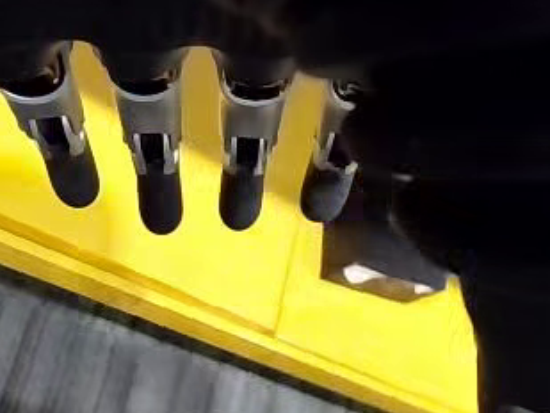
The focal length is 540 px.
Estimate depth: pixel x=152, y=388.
Depth: 56.4 centimeters.
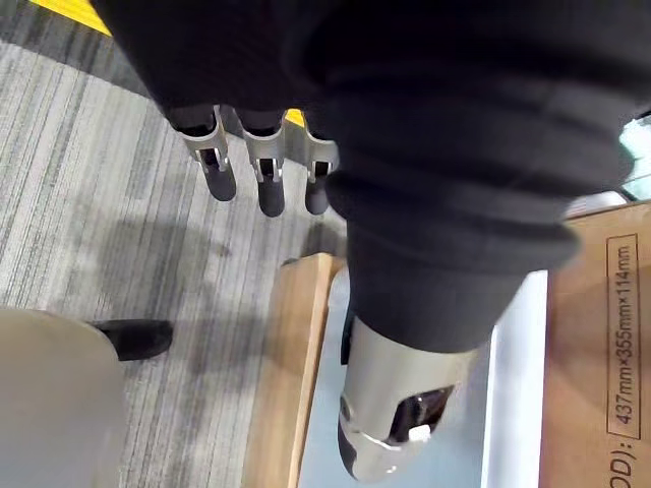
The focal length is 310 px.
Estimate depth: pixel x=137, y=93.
Depth: 56.7 centimeters.
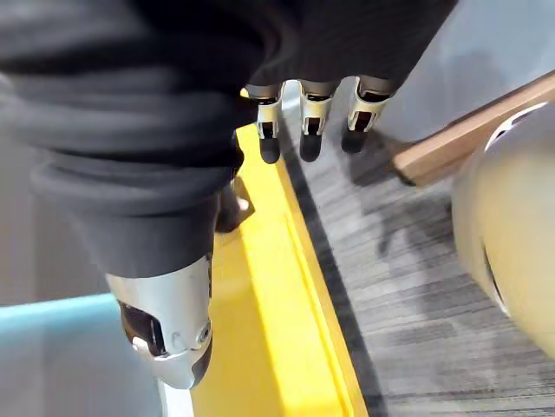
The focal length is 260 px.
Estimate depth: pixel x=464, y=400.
Depth: 49.8 centimeters.
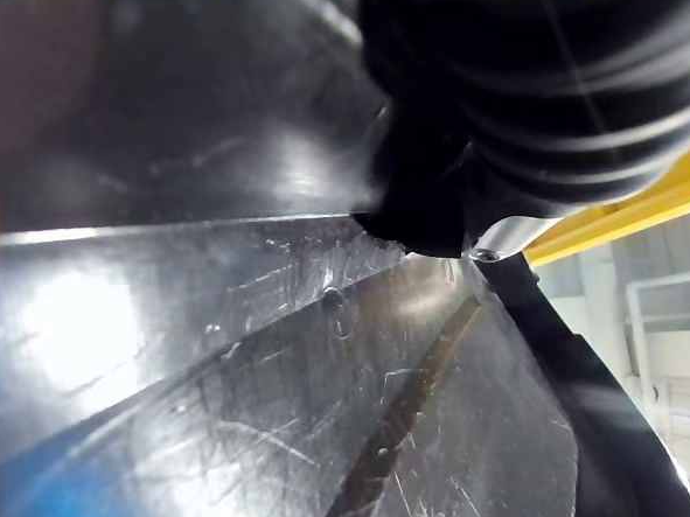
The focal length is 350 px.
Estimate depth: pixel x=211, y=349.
Depth: 7.5 centimeters.
